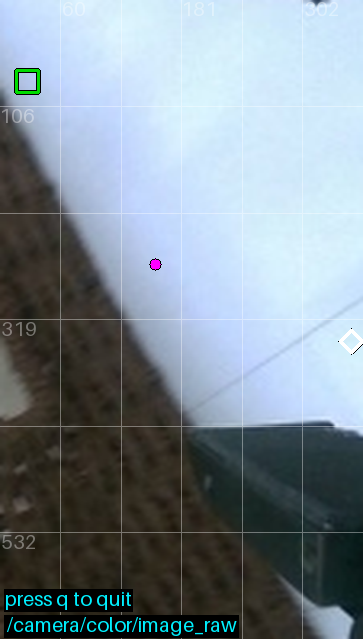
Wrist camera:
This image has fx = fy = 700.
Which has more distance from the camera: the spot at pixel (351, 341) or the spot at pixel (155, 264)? spot at pixel (155, 264)
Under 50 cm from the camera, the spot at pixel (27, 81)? yes
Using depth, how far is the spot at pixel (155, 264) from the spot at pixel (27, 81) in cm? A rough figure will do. 11
